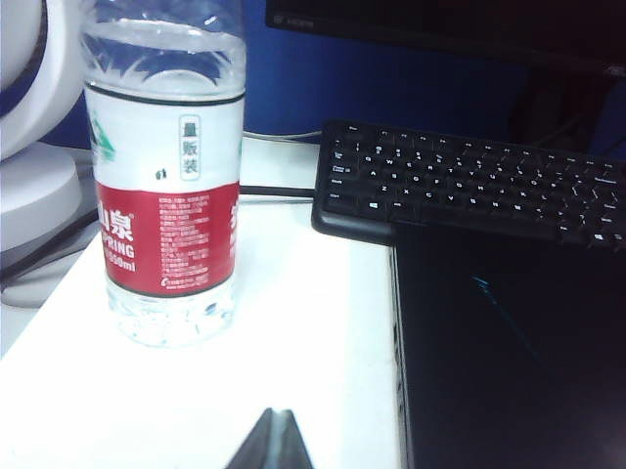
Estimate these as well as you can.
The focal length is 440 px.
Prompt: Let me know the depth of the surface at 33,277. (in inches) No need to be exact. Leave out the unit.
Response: 12

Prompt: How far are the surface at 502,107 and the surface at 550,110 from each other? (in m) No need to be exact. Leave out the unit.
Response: 0.07

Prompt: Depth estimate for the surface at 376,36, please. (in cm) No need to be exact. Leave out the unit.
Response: 37

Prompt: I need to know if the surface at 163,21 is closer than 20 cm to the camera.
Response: yes

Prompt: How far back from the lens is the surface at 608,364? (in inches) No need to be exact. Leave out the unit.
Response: 9

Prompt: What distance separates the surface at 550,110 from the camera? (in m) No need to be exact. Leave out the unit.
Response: 0.45

